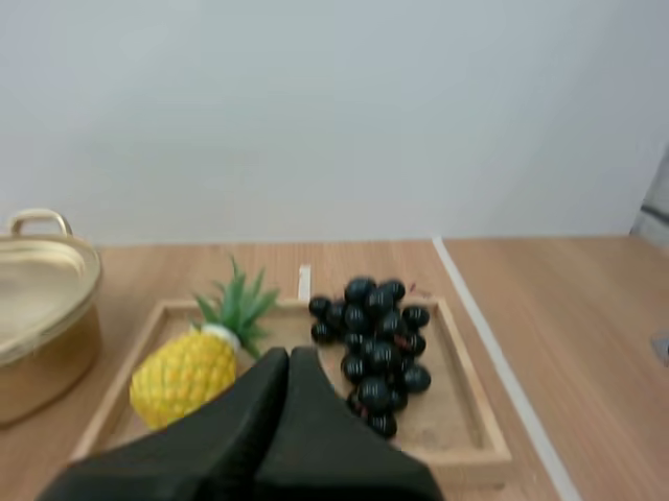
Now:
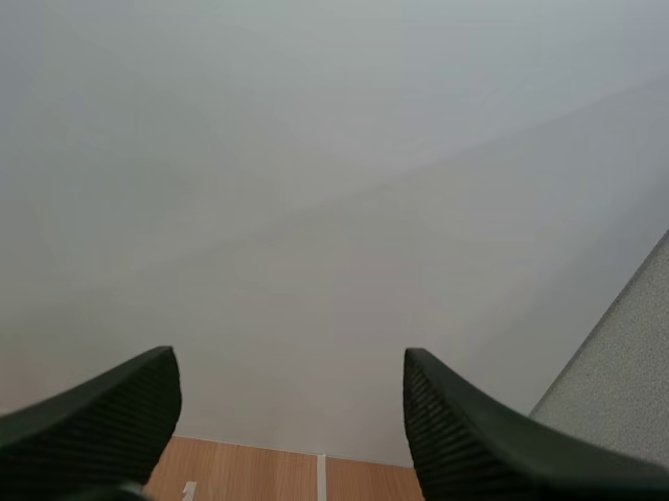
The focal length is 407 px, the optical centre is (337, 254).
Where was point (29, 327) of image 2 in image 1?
[109, 127]
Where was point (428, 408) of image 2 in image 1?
on the gripper
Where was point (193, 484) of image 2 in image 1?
[308, 267]
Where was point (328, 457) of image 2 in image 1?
[444, 237]
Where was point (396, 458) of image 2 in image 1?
[520, 226]
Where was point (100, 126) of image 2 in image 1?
out of view
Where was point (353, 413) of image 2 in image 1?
[460, 168]
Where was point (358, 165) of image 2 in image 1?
out of view
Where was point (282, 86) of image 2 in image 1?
out of view
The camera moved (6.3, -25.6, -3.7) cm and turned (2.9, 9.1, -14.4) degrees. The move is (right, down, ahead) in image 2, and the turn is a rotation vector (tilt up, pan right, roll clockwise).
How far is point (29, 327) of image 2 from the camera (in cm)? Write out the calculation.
Same point in image 1: (109, 127)
Lens distortion: small
Corrected for the turn = (109, 127) rotated by (-2.9, -9.1, 14.4) degrees = (63, 72)
Parallax in y = 72 − 327 = -255 px
Pixels from centre = 72 − 254 = -182 px
Depth = (focal length × move down − pixels from centre × move ahead) / parallax = (407 × (-25.6) − (-182) × (-3.7)) / (-255) = (-10419.2 − 673.4) / (-255) = -11092.6 / (-255) = 43.5 cm
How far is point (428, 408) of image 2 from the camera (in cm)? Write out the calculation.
Same point in image 1: it moves with the camera, so can't triangulate
Estimated depth ≈ 9.0 cm
